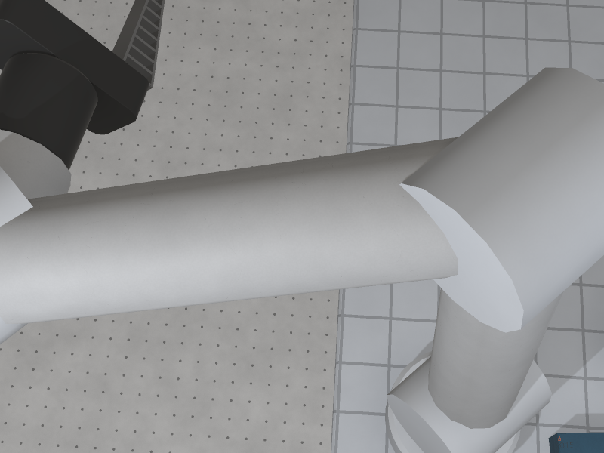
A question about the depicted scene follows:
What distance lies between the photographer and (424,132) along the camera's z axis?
2.963 feet

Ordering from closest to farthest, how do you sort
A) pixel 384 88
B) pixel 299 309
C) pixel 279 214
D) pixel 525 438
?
pixel 279 214
pixel 525 438
pixel 384 88
pixel 299 309

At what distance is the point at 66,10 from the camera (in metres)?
1.683

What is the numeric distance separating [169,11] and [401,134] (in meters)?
0.900

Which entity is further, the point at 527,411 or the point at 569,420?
the point at 569,420

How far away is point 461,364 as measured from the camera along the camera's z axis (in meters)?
0.562

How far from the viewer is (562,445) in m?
0.767

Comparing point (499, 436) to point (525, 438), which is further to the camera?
point (525, 438)

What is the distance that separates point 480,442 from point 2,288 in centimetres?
36.9

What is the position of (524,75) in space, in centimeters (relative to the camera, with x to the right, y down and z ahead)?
(22.0, -14.9, 92.7)

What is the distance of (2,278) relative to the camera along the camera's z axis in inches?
18.12

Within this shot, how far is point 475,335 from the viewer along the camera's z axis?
51.1cm

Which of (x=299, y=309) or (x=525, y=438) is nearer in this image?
(x=525, y=438)

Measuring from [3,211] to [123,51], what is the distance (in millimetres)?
168

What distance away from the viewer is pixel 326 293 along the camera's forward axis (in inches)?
58.82

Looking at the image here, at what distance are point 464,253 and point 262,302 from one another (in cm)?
109.6

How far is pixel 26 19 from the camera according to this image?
528 mm

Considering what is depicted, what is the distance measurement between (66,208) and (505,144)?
21.4 centimetres

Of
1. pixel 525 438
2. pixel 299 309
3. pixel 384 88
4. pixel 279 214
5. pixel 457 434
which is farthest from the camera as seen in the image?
pixel 299 309

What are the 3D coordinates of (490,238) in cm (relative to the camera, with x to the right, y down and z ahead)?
(7.6, 0.5, 38.0)

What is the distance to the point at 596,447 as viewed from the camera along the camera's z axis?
767mm

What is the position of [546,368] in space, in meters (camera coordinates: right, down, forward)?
(0.214, 0.124, 0.820)

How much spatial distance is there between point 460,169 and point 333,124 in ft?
3.990
